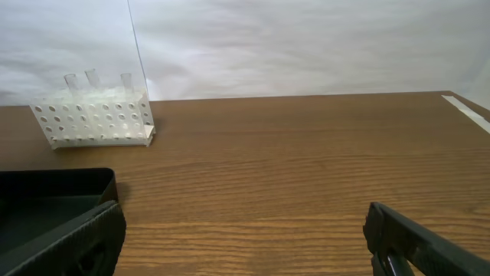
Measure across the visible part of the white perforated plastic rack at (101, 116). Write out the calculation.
Physical size: about 19.3 cm
Edge pixels: (32, 110), (149, 107)
Size in the image = sqrt((149 - 32)^2 + (110 - 107)^2) = 117 px
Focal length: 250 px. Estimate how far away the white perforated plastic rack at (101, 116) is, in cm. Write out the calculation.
Depth = focal length * physical size / size in the image = 250 * 19.3 / 117 = 41.2 cm
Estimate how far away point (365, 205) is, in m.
0.324
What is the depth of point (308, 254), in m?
0.267
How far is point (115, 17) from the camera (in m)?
0.520
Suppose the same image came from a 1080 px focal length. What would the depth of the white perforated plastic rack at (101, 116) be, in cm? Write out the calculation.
Depth = focal length * physical size / size in the image = 1080 * 19.3 / 117 = 178.2 cm
